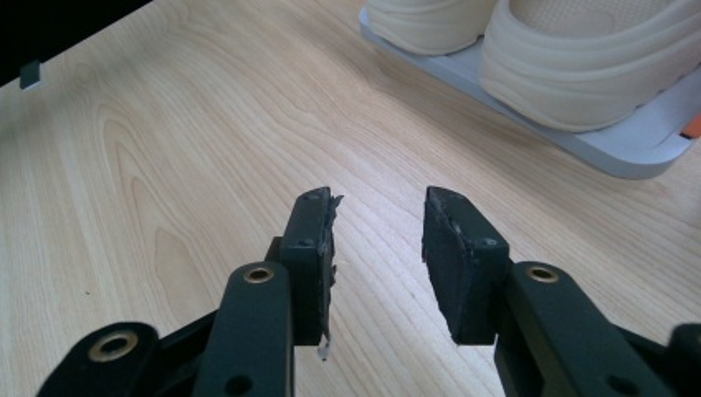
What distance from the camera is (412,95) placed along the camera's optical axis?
250mm

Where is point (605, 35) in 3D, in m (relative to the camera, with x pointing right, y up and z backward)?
(0.110, 0.070, -0.153)

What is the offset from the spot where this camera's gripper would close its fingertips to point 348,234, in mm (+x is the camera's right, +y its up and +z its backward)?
(-10, -14, -91)

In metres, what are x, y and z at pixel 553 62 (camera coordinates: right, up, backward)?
(0.094, 0.063, -0.165)

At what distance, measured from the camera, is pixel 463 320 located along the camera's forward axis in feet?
0.26

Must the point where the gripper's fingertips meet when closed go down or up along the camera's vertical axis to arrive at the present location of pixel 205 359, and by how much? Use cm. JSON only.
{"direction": "down", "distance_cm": 1.7}

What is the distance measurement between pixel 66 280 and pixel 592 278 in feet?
0.99

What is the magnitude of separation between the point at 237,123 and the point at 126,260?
12.1cm

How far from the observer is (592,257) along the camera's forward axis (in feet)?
0.55

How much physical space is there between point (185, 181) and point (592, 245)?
9.79 inches

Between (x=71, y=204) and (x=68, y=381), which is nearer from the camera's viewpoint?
(x=68, y=381)

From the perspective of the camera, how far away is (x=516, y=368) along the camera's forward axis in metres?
0.07

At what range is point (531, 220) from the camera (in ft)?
0.60

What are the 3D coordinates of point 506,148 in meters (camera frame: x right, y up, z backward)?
(0.092, 0.029, -0.211)

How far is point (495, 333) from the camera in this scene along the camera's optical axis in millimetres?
79

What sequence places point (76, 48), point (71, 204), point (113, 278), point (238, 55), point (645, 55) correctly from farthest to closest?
point (76, 48)
point (238, 55)
point (71, 204)
point (113, 278)
point (645, 55)

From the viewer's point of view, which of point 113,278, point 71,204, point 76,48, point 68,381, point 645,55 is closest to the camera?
point 68,381

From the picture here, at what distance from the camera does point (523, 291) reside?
6.5cm

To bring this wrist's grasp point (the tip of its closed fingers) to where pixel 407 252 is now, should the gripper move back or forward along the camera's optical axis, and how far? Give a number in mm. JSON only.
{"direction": "forward", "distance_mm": 77}

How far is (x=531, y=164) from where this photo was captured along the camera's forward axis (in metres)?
0.20

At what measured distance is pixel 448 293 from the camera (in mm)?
85

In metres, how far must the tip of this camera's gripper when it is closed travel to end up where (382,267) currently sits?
0.08

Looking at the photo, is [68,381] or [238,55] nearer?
[68,381]

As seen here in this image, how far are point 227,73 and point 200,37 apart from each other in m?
0.08

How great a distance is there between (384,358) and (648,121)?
0.18 m

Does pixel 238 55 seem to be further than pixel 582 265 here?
Yes
